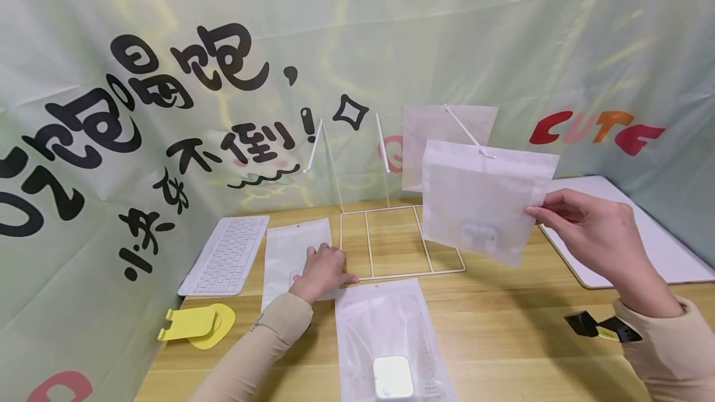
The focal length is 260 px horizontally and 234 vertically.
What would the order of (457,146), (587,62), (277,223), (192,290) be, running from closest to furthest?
(457,146), (587,62), (192,290), (277,223)

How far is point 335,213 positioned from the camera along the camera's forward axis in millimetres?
692

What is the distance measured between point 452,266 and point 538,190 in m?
0.26

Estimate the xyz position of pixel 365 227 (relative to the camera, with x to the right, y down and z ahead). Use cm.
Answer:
(3.0, 7.2, 64.7)

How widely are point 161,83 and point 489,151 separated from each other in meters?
0.55

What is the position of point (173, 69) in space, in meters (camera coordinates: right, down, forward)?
(-0.299, -0.242, 0.435)

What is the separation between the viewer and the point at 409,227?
0.62m

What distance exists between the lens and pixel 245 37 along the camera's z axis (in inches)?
15.43

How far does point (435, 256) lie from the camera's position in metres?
0.55

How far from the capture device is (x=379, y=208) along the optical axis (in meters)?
0.68

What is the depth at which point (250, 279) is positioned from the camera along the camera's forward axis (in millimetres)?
576

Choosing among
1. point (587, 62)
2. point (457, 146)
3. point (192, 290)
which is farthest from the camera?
point (192, 290)

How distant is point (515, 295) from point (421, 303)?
168 mm

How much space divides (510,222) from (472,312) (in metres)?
0.20

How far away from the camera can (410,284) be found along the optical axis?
1.677 ft

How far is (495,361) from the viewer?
40.0 cm

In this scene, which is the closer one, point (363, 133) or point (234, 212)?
point (363, 133)

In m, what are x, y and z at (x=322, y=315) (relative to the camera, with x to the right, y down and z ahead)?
(-0.056, 0.236, 0.488)

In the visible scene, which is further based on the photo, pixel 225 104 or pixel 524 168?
pixel 225 104

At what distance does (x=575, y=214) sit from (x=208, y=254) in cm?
72.7

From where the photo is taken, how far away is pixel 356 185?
655mm

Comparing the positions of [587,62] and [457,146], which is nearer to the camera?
[457,146]

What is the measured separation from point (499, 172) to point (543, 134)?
0.30 m
